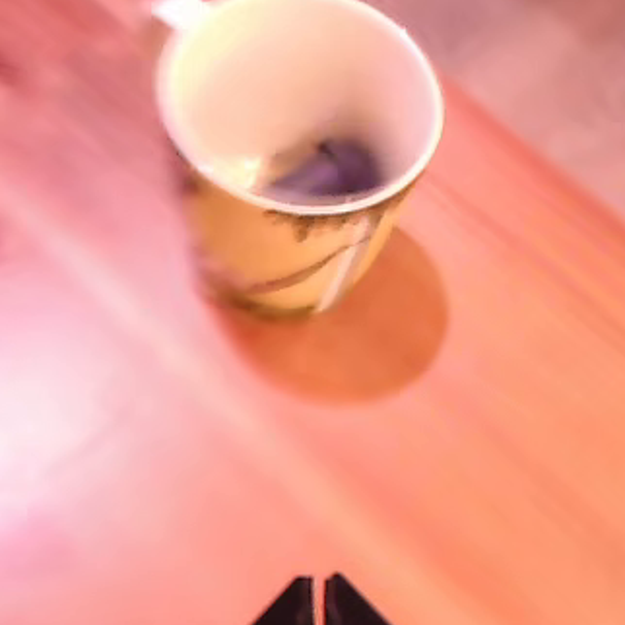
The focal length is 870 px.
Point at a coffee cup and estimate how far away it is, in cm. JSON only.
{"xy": [299, 121], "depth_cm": 31.3}
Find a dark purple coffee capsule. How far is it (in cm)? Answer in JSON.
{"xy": [325, 169], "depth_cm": 33.3}
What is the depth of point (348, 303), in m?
0.334
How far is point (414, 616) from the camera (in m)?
0.293
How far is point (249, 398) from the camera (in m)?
0.316
